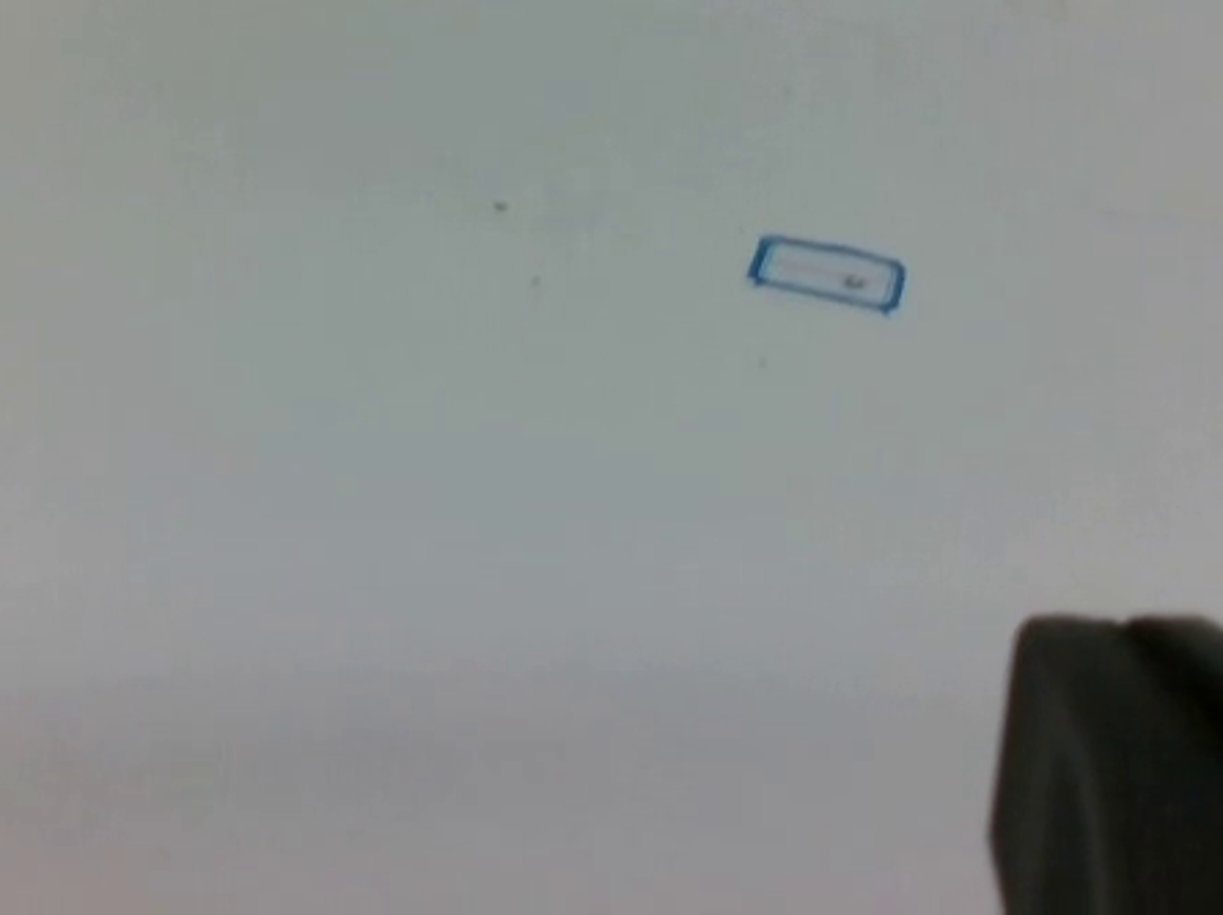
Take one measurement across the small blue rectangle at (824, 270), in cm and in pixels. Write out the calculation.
True size ≈ 3.5 cm
Edges: (754, 254), (904, 289)
Size in pixels = √((904 − 754)² + (289 − 254)²) = 154 px
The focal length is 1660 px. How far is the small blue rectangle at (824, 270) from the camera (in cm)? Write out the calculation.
Depth = focal length × true size / size in pixels = 1660 × 3.5 / 154 = 37.7 cm
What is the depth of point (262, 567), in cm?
31.5
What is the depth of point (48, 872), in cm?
26.4
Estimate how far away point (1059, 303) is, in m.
0.384
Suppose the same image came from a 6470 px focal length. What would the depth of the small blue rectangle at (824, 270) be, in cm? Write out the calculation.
Depth = focal length × true size / size in pixels = 6470 × 3.5 / 154 = 147.0 cm
